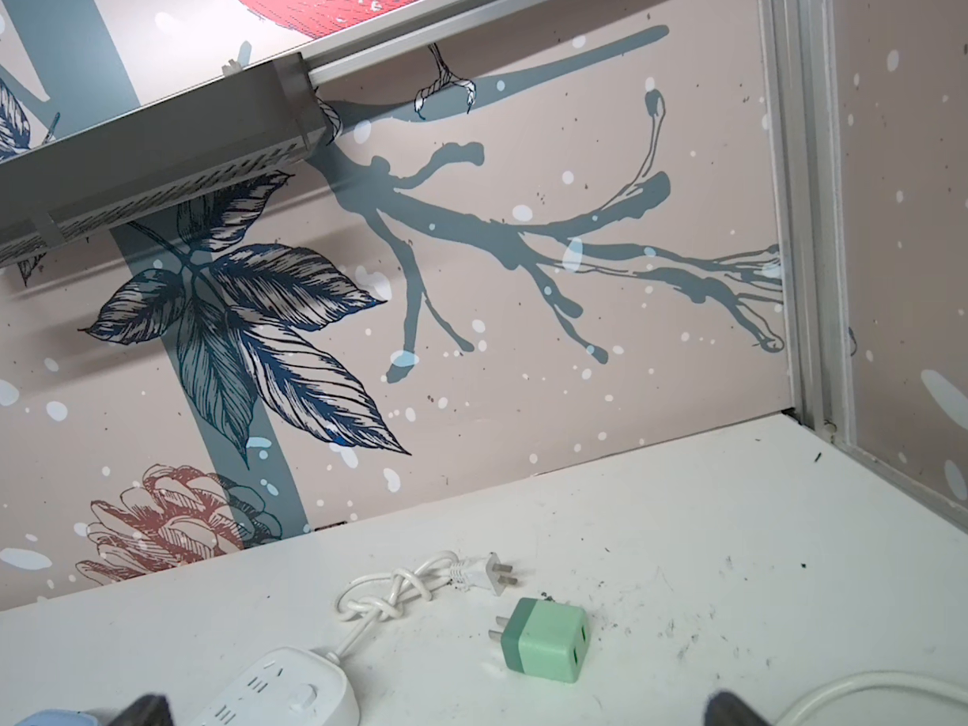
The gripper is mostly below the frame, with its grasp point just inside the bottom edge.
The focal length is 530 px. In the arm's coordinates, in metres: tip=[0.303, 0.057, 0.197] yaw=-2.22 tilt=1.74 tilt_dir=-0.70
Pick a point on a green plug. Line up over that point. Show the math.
Green plug: at (542, 637)
Where the gripper would land: below the picture
Error right in the picture ≈ 0.028 m
Error up in the picture ≈ 0.202 m
Picture right, in the arm's axes = (cos(yaw), sin(yaw)) = (cos(-2.22), sin(-2.22)) = (-0.605, -0.797)
Picture up, in the arm's axes = (-sin(yaw), cos(yaw)) = (0.797, -0.605)
Move = error right · picture right + error up · picture up = 0.028 · (-0.605, -0.797) + 0.202 · (0.797, -0.605) = (0.144, -0.145) m
New position = tip + move = (0.303, 0.057) + (0.144, -0.145) = (0.447, -0.088) m
Distance to move = √(0.144² + (-0.145)²) = 0.204 m
Lined up before the move (within 0.02 m)? 0.204 ≥ 0.02, so no
